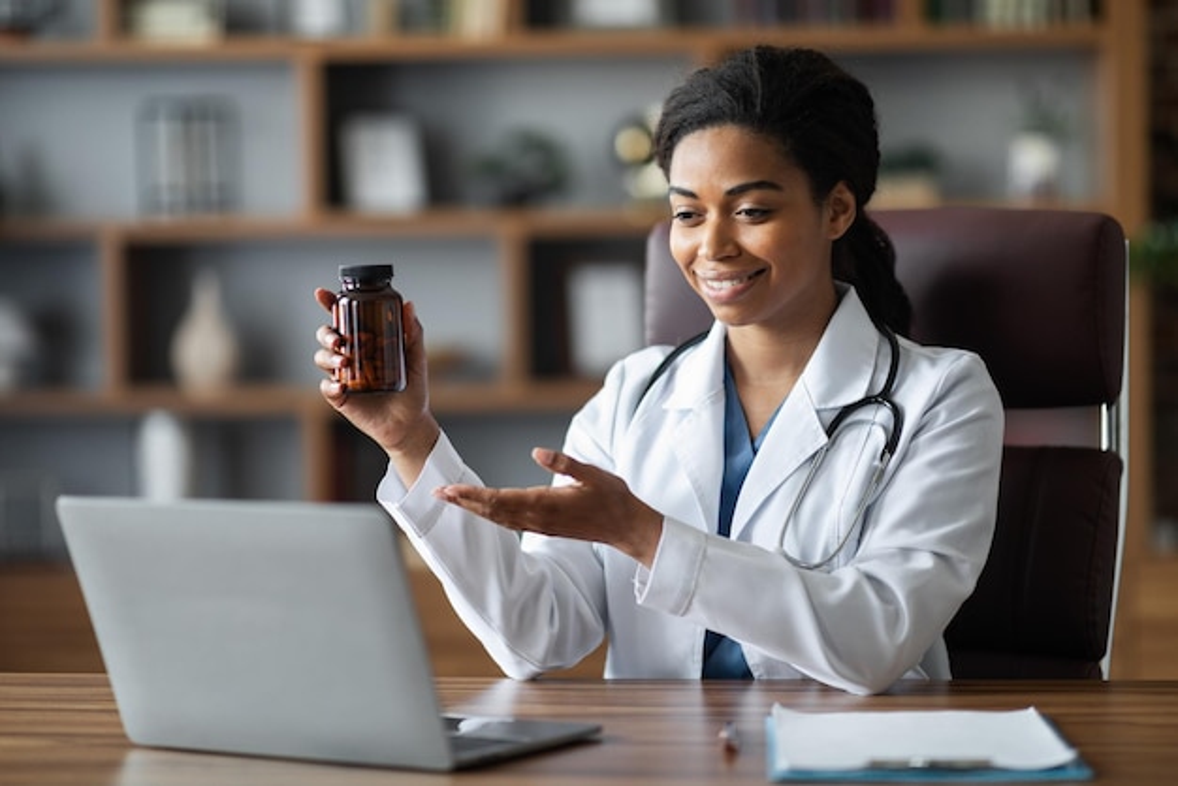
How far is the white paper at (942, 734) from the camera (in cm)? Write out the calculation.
Opposite edges: (774, 739), (1066, 741)
Real span ≈ 22.8 cm
Apparent span = √((1066 - 774)² + (741 - 739)²) = 292 px
Focal length ≈ 1820 px
Depth = focal length · real span / apparent span = 1820 · 22.8 / 292 = 142.1 cm
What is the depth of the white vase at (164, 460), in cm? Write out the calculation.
Opposite edges: (162, 409), (162, 500)
Real span ≈ 22.1 cm
Apparent span = 500 - 409 = 91 px
Depth = focal length · real span / apparent span = 1820 · 22.1 / 91 = 442.0 cm
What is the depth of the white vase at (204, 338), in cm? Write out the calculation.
Opposite edges: (197, 272), (229, 386)
Real span ≈ 29.0 cm
Apparent span = √((229 - 197)² + (386 - 272)²) = 118 px
Depth = focal length · real span / apparent span = 1820 · 29.0 / 118 = 447.3 cm
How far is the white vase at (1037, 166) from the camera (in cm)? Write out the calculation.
Opposite edges: (1034, 130), (1034, 201)
Real span ≈ 16.7 cm
Apparent span = 201 - 130 = 71 px
Depth = focal length · real span / apparent span = 1820 · 16.7 / 71 = 428.1 cm
